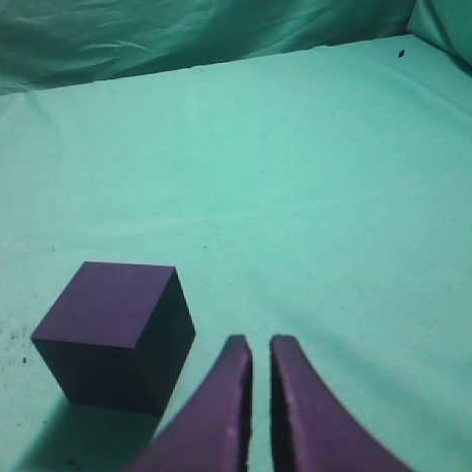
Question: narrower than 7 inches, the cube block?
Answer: Yep

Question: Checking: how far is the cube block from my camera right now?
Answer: I'd estimate 8.9 inches.

